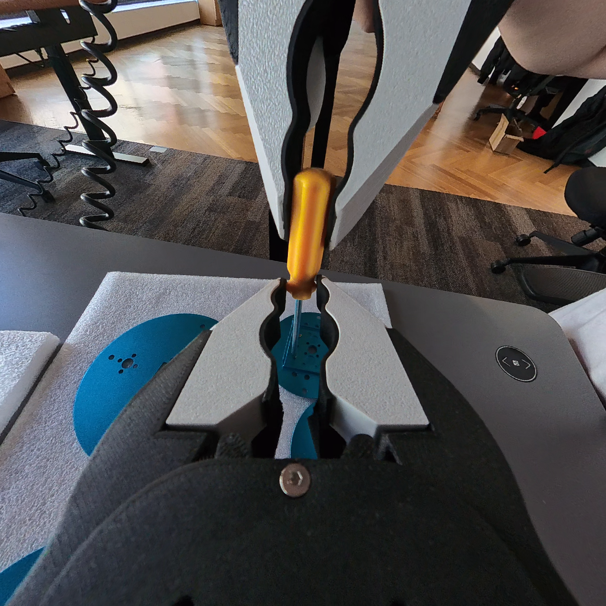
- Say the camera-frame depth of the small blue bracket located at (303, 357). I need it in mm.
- 212 millimeters
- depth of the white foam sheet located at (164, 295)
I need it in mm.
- 243 millimeters
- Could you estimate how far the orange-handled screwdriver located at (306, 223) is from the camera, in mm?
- 108 millimeters
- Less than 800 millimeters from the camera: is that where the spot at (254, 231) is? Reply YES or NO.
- NO
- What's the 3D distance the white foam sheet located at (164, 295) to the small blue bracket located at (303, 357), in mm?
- 147 millimeters
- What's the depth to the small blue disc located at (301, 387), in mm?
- 198 millimeters
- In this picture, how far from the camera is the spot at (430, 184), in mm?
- 1914 millimeters
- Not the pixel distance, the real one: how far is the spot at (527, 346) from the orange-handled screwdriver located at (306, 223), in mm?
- 264 millimeters
